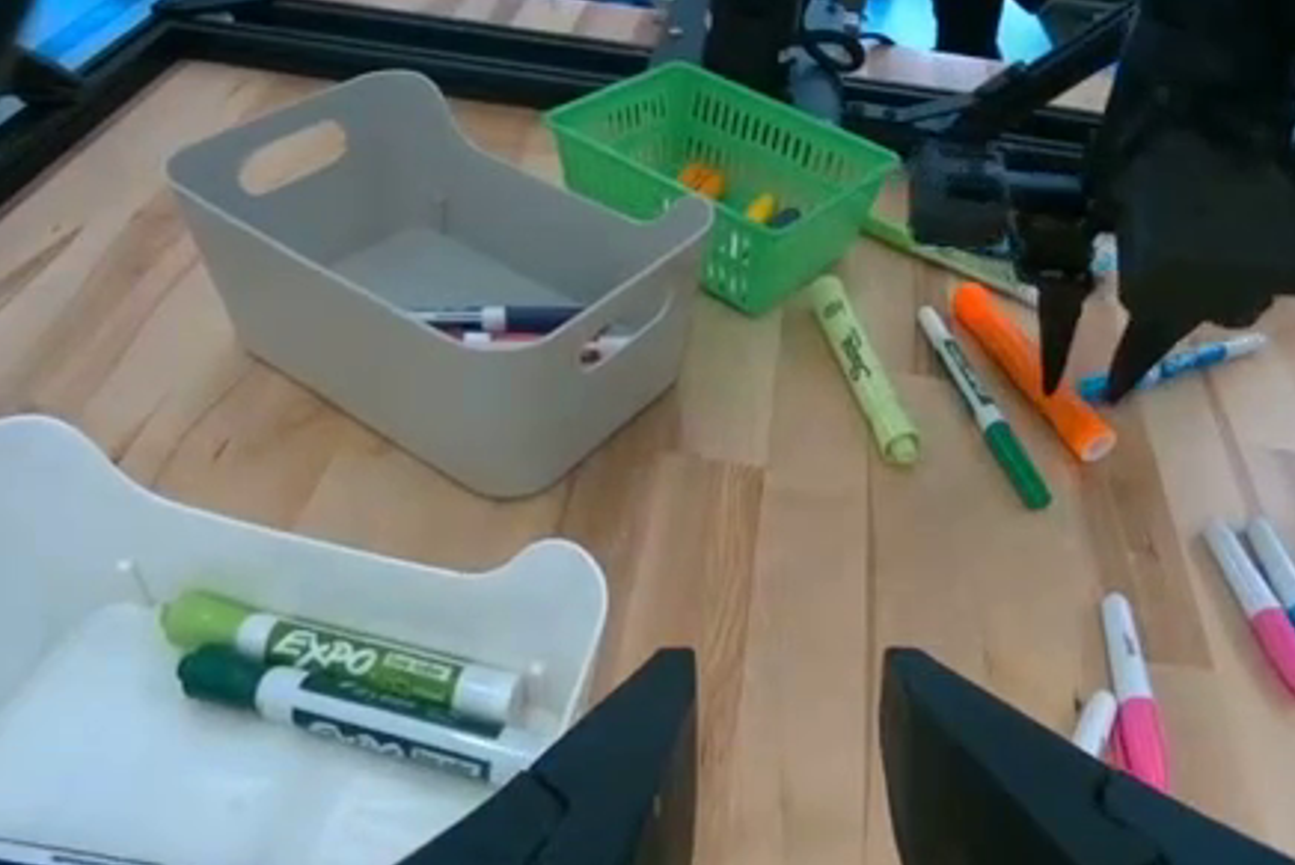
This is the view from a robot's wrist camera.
<question>Farther one, the cap at (203, 619) or the white bin at (420, 224)?</question>
<answer>white bin</answer>
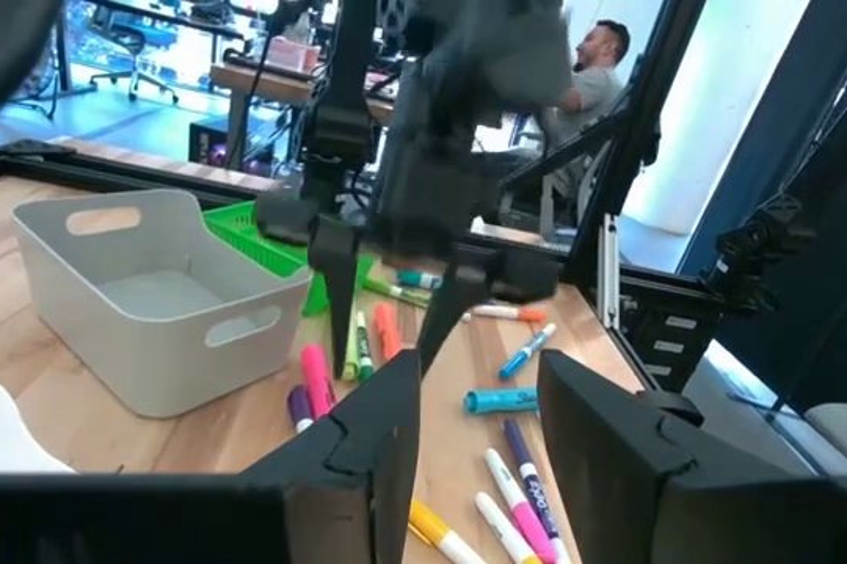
<question>Farther one, the pink marker at (312, 354) or the blue marker at (515, 367)?</question>
<answer>blue marker</answer>
